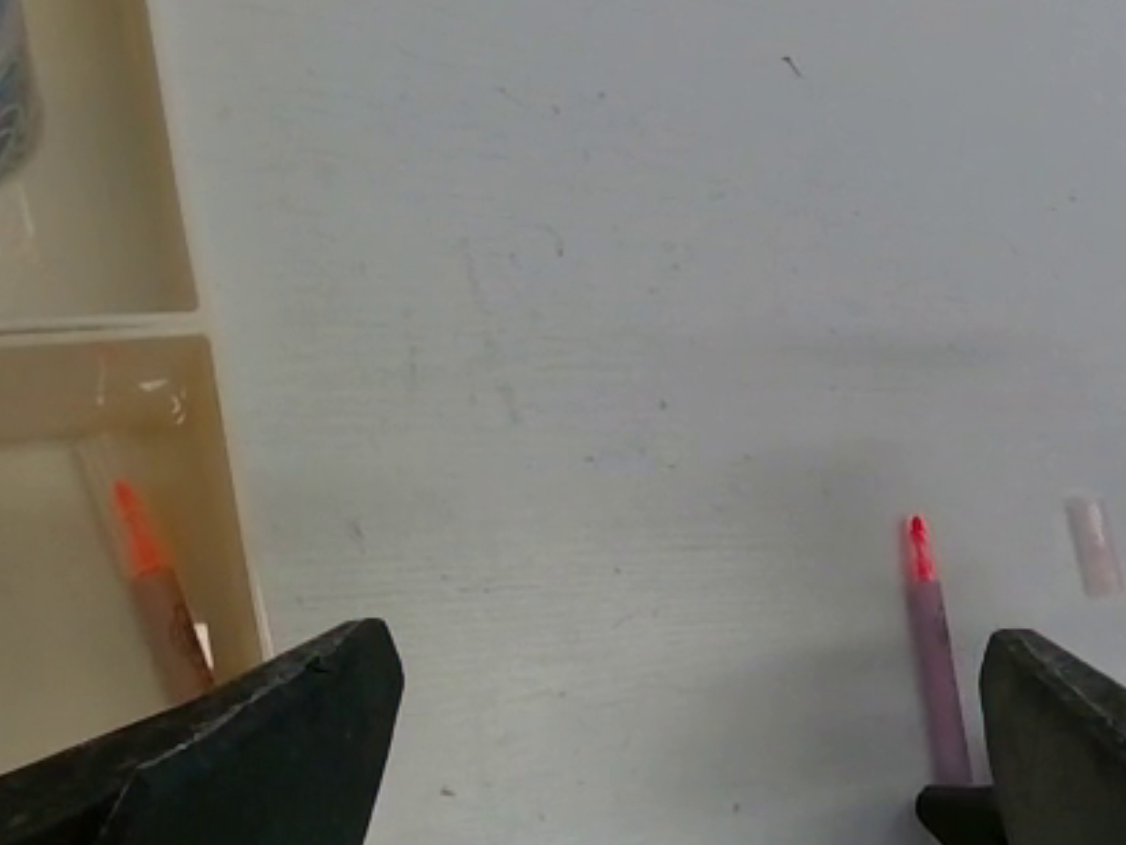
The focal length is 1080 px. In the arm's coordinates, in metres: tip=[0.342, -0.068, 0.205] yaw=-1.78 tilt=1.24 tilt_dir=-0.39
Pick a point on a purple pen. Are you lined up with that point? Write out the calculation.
Purple pen: pixel (946, 739)
Going straight down, the gripper lands at: (405, 761)
Offset right in the picture ~ 0.192 m
Offset up in the picture ~ 0.016 m
Picture right, in the arm's axes = (cos(yaw), sin(yaw)) = (cos(-1.78), sin(-1.78)) = (-0.208, -0.978)
Picture up, in the arm's axes = (-sin(yaw), cos(yaw)) = (0.978, -0.208)
Move = offset right * picture right + offset up * picture up = 0.192 * (-0.208, -0.978) + 0.016 * (0.978, -0.208) = (-0.024, -0.191) m
New position = tip + move = (0.342, -0.068) + (-0.024, -0.191) = (0.318, -0.259) m
Distance to move = sqrt((-0.024)**2 + (-0.191)**2) = 0.193 m
Lined up (within 0.02 m)? 0.193 >= 0.02, so no
